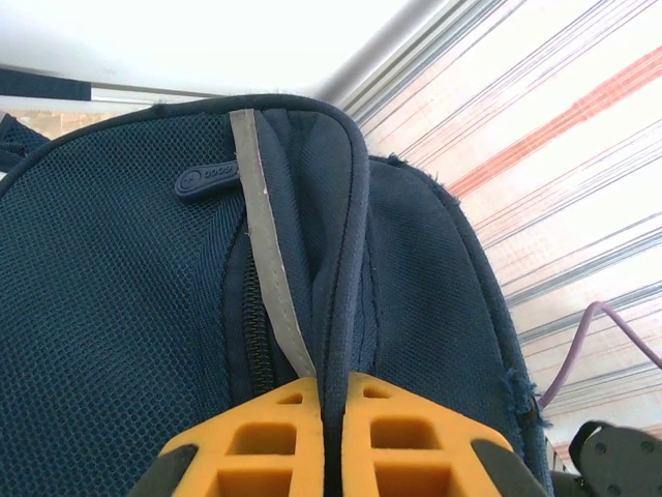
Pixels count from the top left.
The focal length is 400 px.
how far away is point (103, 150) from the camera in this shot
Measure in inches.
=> Looks like 5.6 inches.
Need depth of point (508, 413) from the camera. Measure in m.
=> Around 0.095 metres.
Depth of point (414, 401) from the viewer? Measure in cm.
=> About 7.6 centimetres from the camera.
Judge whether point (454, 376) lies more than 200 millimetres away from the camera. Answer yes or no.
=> no
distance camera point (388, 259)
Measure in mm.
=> Approximately 126 millimetres.
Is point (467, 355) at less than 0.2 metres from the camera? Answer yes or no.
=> yes
